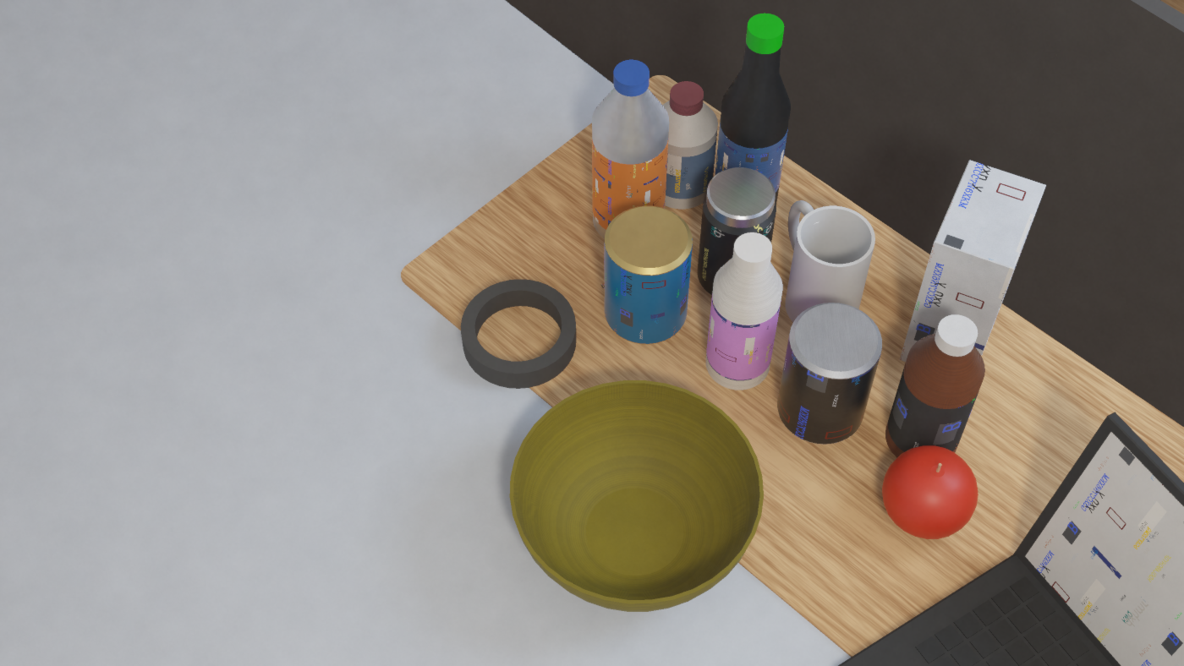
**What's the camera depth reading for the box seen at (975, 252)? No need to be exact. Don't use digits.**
Four feet

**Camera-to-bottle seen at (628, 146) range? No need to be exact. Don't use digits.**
Four feet

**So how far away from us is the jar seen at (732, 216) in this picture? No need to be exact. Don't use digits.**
Four feet

